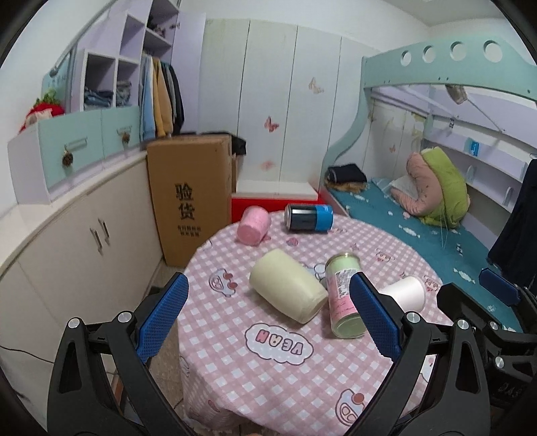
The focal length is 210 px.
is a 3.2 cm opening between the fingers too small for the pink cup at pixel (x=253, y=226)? yes
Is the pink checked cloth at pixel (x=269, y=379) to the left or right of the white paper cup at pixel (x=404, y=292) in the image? left
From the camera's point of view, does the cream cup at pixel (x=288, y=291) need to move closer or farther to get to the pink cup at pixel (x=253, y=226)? farther
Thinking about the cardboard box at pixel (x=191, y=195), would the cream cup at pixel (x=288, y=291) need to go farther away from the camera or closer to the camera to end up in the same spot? farther
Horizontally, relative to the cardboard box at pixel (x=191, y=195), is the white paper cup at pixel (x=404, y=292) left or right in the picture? right
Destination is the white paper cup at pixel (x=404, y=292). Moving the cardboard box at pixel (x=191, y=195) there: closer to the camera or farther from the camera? closer
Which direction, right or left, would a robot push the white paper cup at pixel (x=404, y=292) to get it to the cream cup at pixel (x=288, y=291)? left
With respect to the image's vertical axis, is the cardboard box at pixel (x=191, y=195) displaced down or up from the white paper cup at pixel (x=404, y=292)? up
